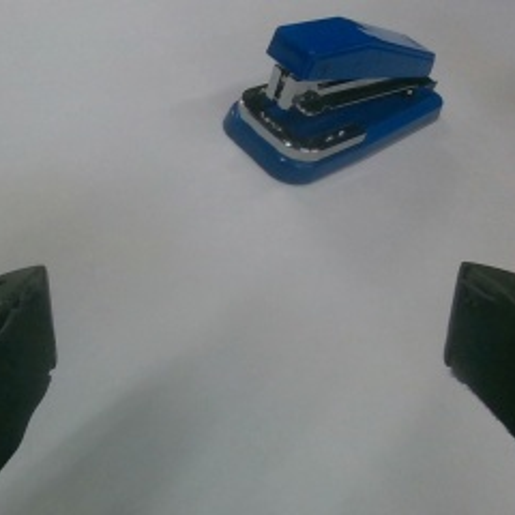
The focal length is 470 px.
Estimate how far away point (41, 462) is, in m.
0.128
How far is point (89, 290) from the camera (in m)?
0.164
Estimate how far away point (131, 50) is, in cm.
26.8
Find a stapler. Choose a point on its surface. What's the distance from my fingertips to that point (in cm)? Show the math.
Where the fingertips would meet: at (243, 288), depth ≈ 11.4 cm
Stapler: at (346, 97), depth ≈ 22.7 cm
Forward = object depth - fingertip depth = 22.7 - 11.4 = 11.3 cm
Right of the fingertips ≈ 6.0 cm
Down from the fingertips ≈ -8.6 cm
Distance = √(forward² + right² + down²) = √(11.3² + 6.0² + (-8.6)²) = 15.4 cm
